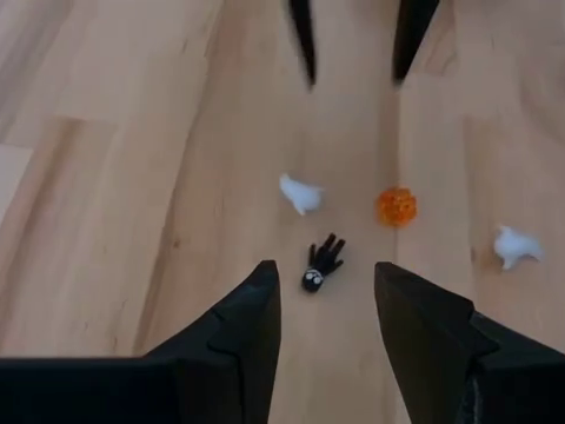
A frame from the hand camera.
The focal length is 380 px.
Select true or false: in the wrist camera view, the gripper is to the right of the orange pumpkin @ 396,205.
A. false B. true
A.
If the gripper swept sideways toward the orange pumpkin @ 396,205, which of its sides, right or left, would the gripper reach last, as seen from the camera?
A. right B. left
A.
Without any mirroring error, which side of the gripper does the white ghost @ 516,246 show up on in the camera image, left or right?
A. right B. left
A.
Which side of the black spider @ 325,264 is the white ghost @ 516,246 on, left or right?
A. left B. right
B.
